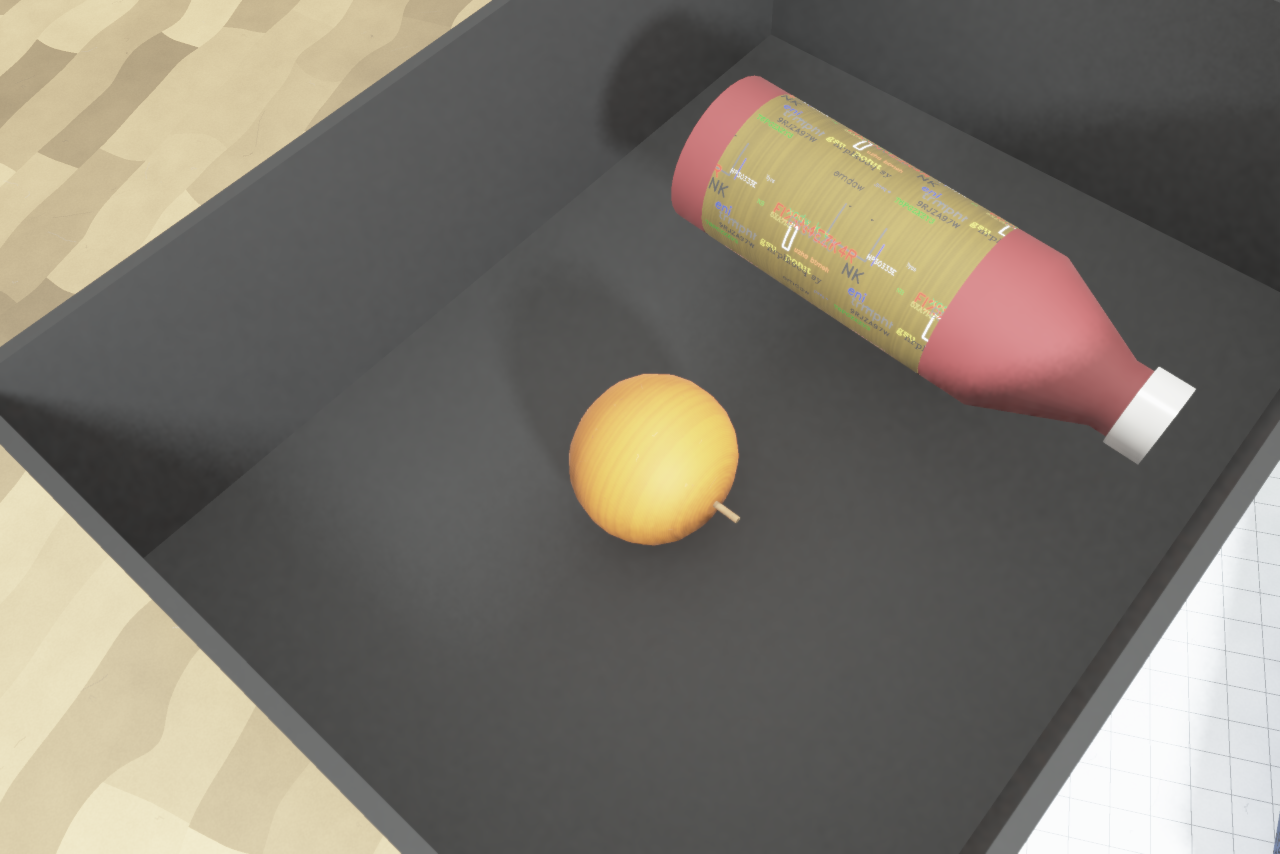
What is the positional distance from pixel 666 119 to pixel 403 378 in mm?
186

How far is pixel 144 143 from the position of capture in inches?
21.64

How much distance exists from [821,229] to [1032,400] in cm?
9.0

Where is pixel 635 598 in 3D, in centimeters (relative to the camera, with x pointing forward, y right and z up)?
(40.4, -0.2, -6.2)

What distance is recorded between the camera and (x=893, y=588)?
402 millimetres

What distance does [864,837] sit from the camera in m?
0.356

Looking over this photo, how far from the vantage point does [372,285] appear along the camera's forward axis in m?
0.437

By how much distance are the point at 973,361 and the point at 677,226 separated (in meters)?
0.180

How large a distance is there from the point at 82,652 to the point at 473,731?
15.0 centimetres

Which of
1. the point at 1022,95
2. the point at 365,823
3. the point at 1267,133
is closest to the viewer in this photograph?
the point at 365,823

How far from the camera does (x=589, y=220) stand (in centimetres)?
50.6

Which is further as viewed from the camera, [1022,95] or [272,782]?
[1022,95]

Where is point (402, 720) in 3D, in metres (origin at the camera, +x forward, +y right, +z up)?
(0.383, -0.082, -0.101)

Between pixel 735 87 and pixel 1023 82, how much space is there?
15.8cm

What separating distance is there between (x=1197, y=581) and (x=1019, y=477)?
0.152m

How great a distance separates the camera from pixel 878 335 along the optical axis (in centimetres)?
38.6

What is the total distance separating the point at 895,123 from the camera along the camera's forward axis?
1.744ft

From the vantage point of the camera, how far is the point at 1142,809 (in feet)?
1.183

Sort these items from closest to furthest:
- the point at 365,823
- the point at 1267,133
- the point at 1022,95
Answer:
the point at 365,823
the point at 1267,133
the point at 1022,95

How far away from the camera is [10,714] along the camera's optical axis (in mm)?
393

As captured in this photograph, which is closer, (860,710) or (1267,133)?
(860,710)

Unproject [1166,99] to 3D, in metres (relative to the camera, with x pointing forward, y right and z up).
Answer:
(0.444, 0.210, 0.131)
